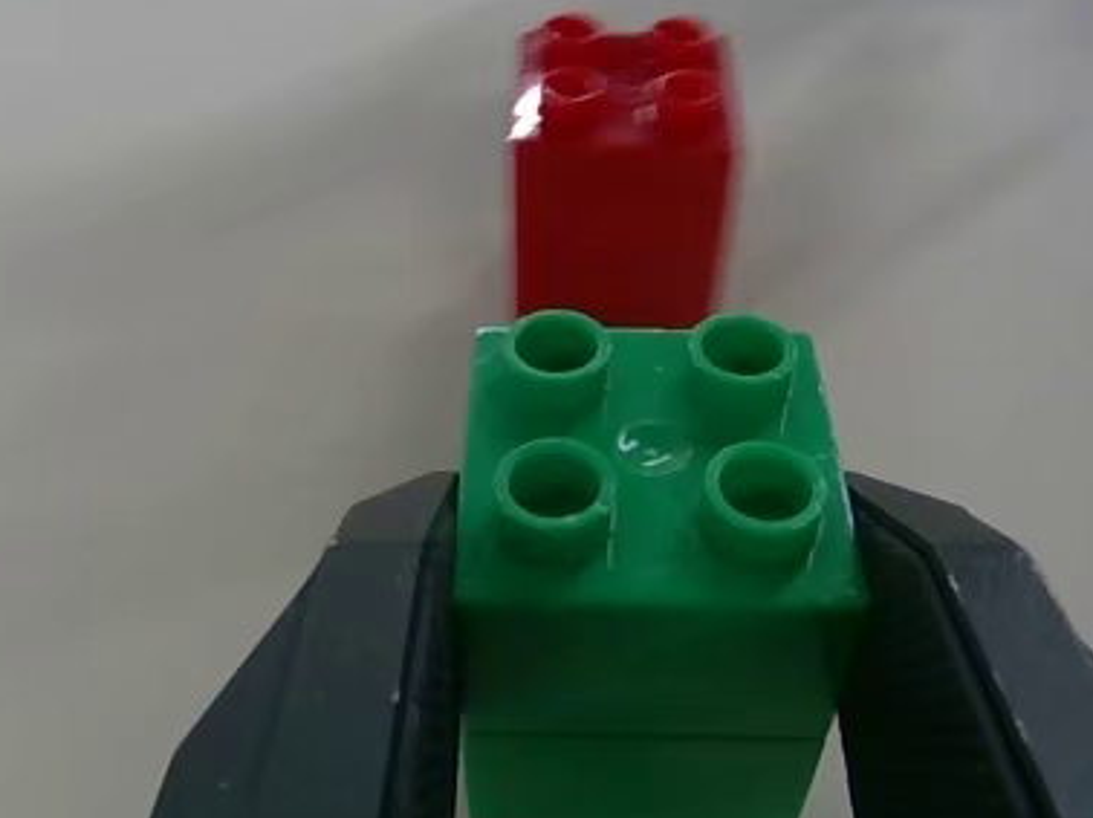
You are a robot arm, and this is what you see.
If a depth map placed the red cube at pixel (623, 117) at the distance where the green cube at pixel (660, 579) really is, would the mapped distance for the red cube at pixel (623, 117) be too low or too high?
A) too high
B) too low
B) too low
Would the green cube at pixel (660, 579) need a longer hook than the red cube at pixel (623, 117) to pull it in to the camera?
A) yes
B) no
B) no
